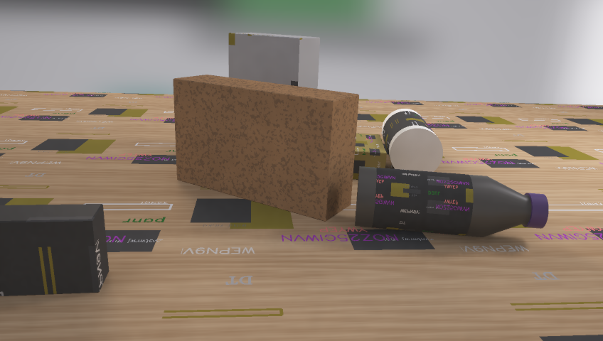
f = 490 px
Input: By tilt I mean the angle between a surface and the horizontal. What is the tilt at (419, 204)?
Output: ~75°
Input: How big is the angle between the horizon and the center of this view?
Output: ~18°
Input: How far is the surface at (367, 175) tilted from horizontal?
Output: ~26°
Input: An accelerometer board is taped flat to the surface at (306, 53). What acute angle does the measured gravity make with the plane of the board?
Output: ~0°
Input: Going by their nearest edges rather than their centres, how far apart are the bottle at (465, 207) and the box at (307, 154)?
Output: ~1.2 centimetres
